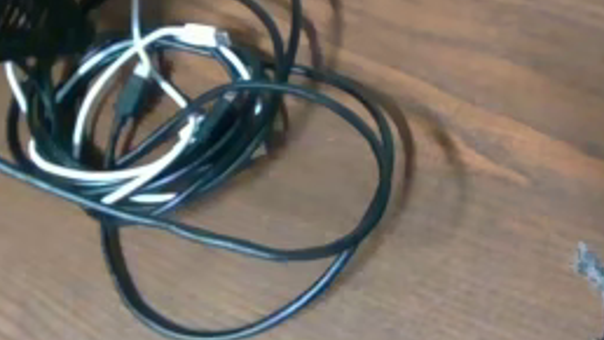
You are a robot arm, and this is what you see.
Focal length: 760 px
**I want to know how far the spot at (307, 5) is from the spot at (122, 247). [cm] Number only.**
14.9

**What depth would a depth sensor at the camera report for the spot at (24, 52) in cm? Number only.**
33.0

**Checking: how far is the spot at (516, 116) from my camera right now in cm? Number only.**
33.0

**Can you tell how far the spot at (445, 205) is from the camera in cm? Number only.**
32.5

